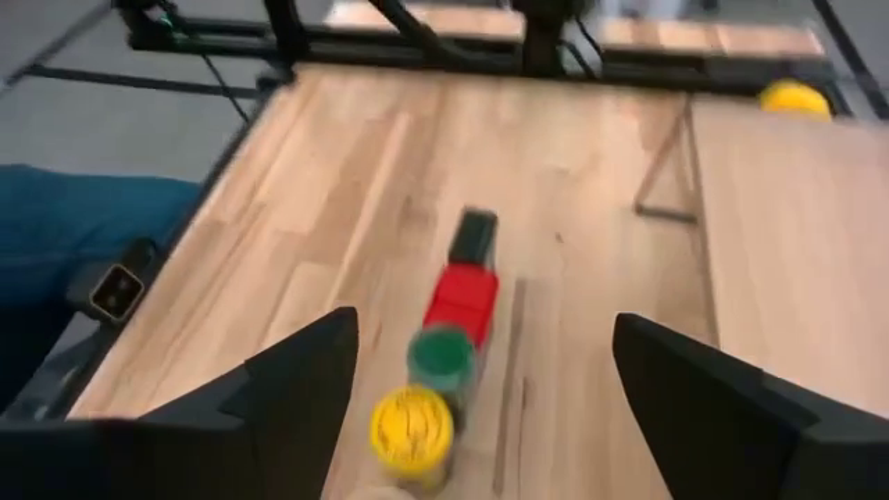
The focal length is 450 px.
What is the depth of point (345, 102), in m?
0.618
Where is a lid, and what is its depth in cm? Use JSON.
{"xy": [411, 422], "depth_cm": 26.2}
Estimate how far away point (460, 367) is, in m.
0.283
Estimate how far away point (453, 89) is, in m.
0.624
